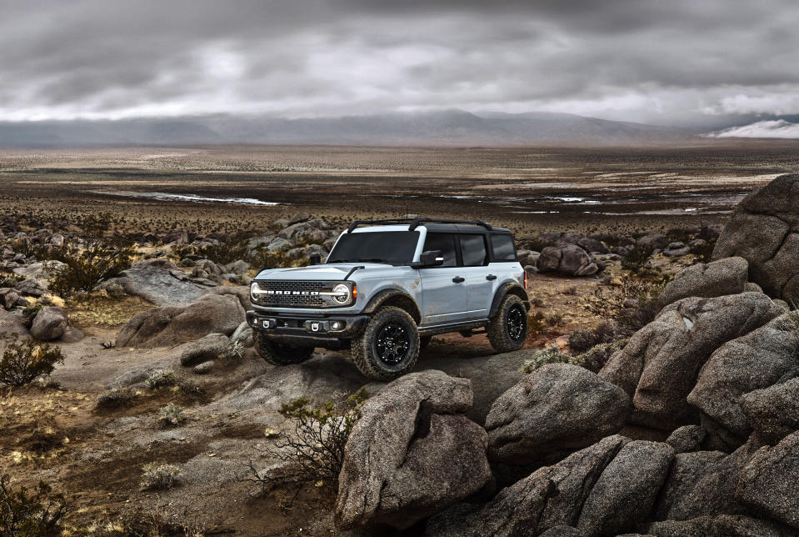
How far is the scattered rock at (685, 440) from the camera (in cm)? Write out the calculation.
Opposite edges: (665, 441), (706, 434)
Physical size ~ 39.8 cm
Apparent size = sqrt((706 - 665)**2 + (441 - 434)**2) = 42 px
Focal length ~ 640 px
Depth = focal length * physical size / apparent size = 640 * 39.8 / 42 = 606.5 cm
